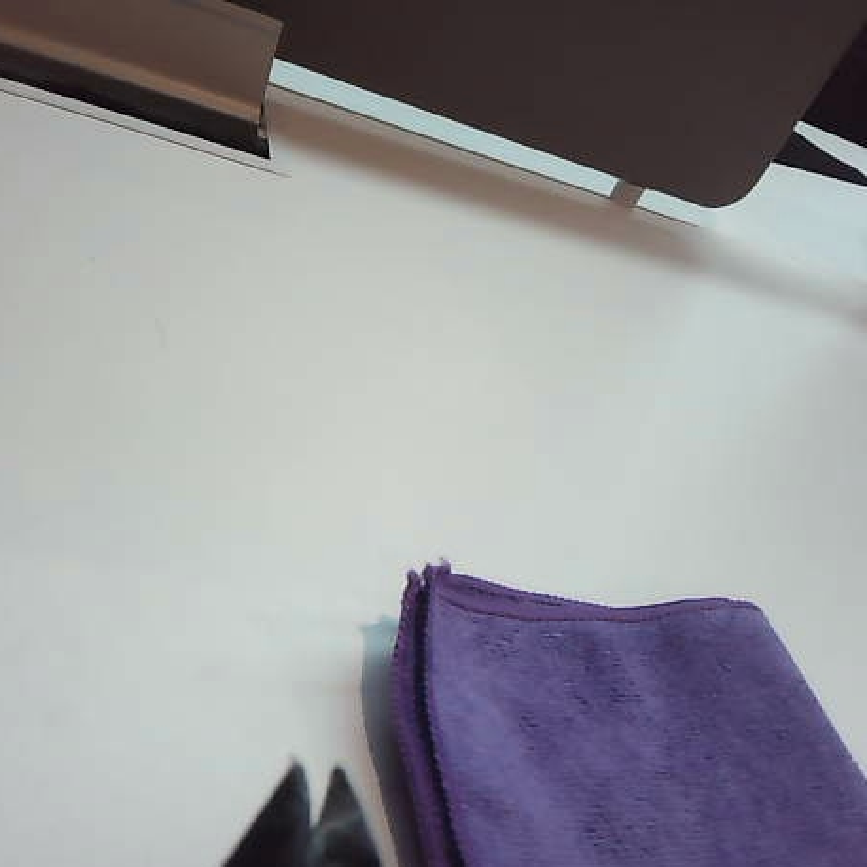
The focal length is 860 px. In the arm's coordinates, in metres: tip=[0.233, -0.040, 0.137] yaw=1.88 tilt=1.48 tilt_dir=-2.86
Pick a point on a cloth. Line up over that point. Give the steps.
Cloth: at (640, 756)
Spot straight below the gripper: below the image
Gap right in the image ~ 0.119 m
Gap up in the image ~ 0.107 m
Image right, in the arm's axes = (cos(yaw), sin(yaw)) = (cos(1.88), sin(1.88)) = (-0.304, 0.953)
Image up, in the arm's axes = (-sin(yaw), cos(yaw)) = (-0.953, -0.304)
Move = gap right * image right + gap up * image up = 0.119 * (-0.304, 0.953) + 0.107 * (-0.953, -0.304) = (-0.138, 0.081) m
Target = tip + move = (0.233, -0.040) + (-0.138, 0.081) = (0.095, 0.041) m
Length of the move = sqrt((-0.138)**2 + 0.081**2) = 0.160 m
Lined up before moving (within 0.02 m)? 0.160 >= 0.02, so no
